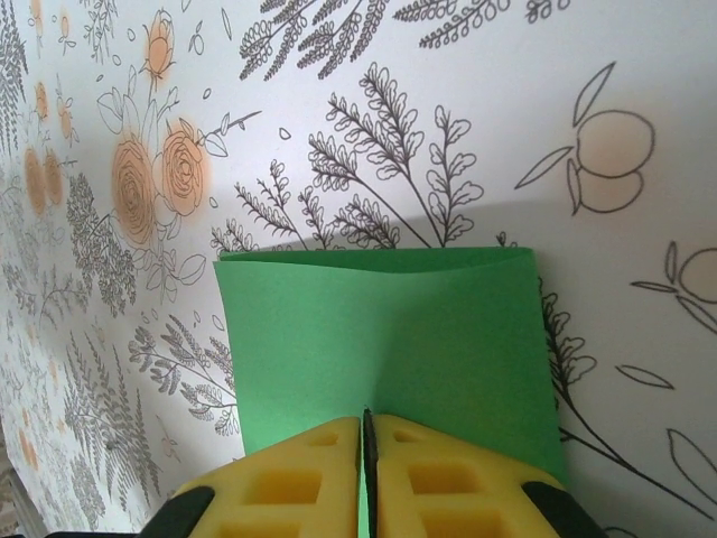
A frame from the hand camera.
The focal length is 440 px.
- Tell me the distance from the viewpoint to the paper seen at x=381, y=325. Measure in cm.
= 8.5
- Kindly provide the distance between the paper seen at x=381, y=325 and the spot at x=528, y=112. Measure in cm.
= 4.5
- which is nearer, the spot at x=220, y=390 or the spot at x=604, y=368
= spot at x=604, y=368
- What's the camera's distance to the spot at x=528, y=112 (cm)?
= 6.4
